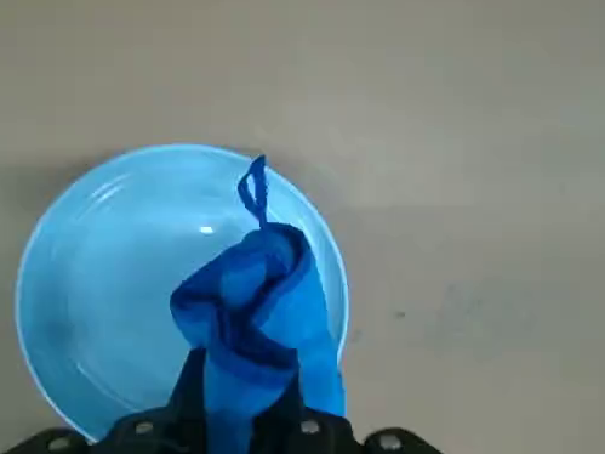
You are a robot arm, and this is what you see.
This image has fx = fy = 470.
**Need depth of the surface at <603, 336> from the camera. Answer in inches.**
approximately 13.5 in

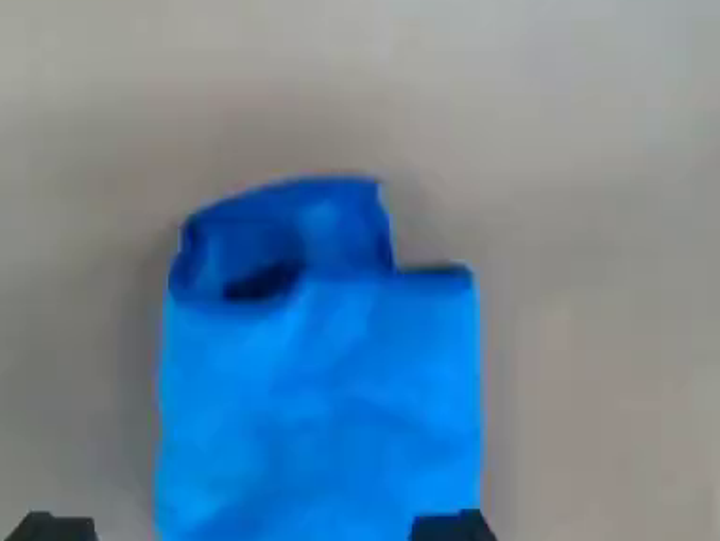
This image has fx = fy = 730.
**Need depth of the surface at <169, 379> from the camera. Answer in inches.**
approximately 8.7 in

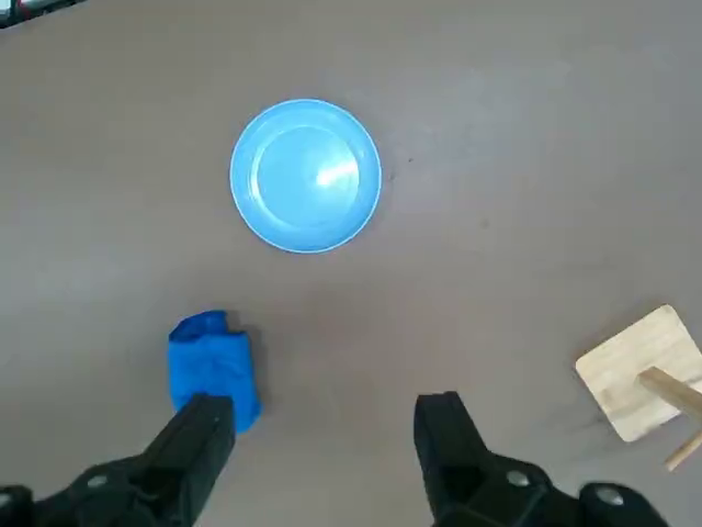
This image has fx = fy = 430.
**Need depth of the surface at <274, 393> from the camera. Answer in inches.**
approximately 24.8 in

